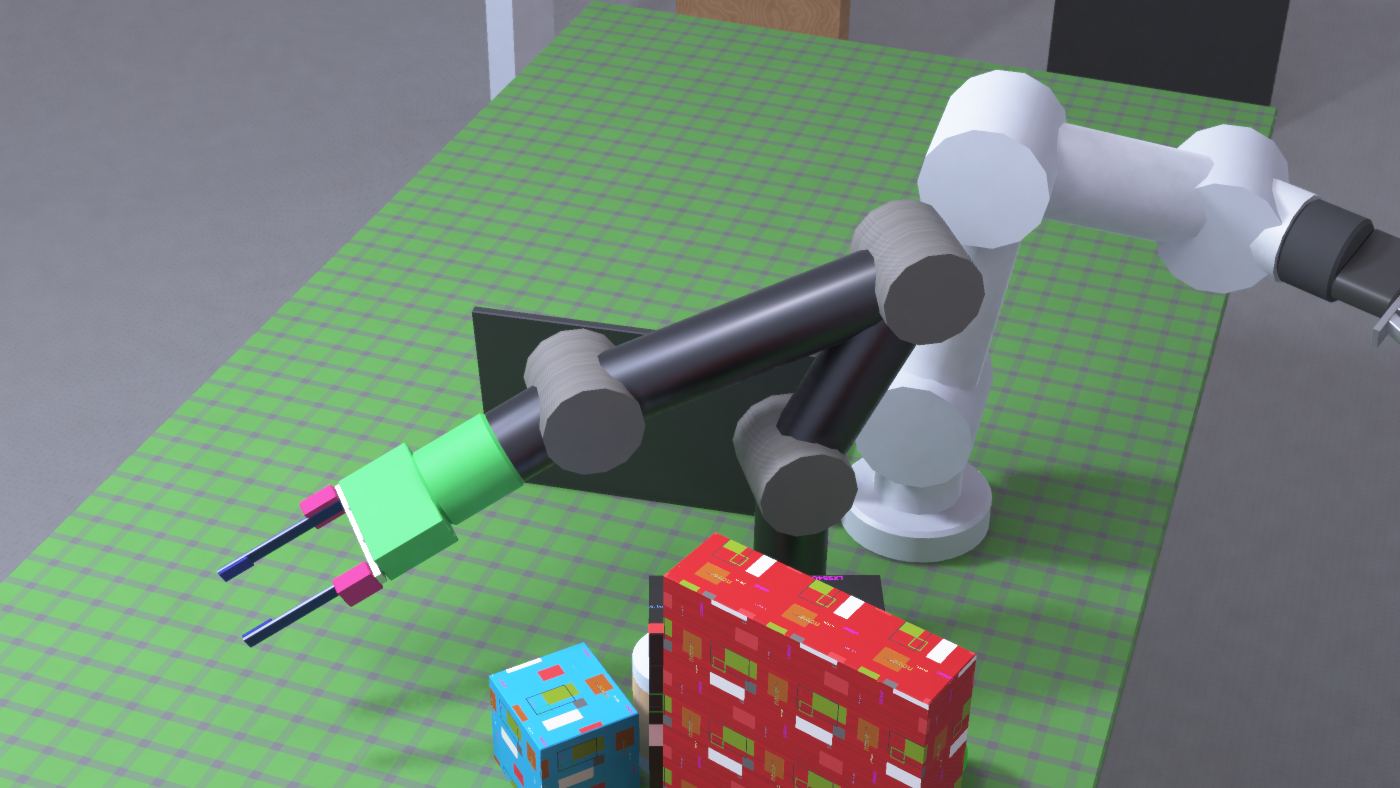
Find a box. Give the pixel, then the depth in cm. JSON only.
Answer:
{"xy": [564, 724], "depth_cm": 145.7}

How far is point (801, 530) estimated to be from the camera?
1558mm

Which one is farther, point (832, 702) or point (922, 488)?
point (922, 488)

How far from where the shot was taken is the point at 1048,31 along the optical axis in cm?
474.2

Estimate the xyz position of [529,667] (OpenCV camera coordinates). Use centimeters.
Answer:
(-12.9, 20.7, 150.7)

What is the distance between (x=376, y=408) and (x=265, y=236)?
2052 millimetres

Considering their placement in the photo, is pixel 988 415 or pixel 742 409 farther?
pixel 988 415

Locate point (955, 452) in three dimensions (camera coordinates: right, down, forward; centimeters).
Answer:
(21.6, 5.0, 168.6)

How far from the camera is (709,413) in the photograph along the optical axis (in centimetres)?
173.4

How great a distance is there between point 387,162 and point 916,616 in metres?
2.685

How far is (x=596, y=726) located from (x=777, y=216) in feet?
3.081

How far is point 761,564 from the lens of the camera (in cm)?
125.2

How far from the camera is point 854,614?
121.4 centimetres

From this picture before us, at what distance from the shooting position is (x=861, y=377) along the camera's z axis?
4.943ft

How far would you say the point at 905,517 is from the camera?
1.751 m

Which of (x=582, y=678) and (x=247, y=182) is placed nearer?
(x=582, y=678)

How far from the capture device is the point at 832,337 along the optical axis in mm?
1491

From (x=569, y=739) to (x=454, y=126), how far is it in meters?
3.000
